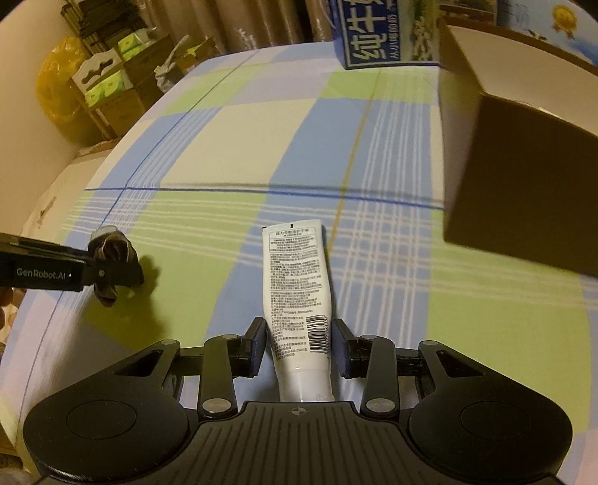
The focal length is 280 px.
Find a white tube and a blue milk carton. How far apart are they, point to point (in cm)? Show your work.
White tube: at (296, 283), depth: about 16.0 cm
Blue milk carton: at (385, 33), depth: about 30.2 cm
Difference in the image plane: about 37.0 cm
Depth difference = 30.2 - 16.0 = 14.2 cm
Distance = sqrt(difference in the image plane^2 + depth difference^2) = sqrt(37.0^2 + 14.2^2) = 39.6 cm
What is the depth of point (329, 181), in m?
0.241
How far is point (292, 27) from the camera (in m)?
1.039
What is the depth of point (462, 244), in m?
0.182
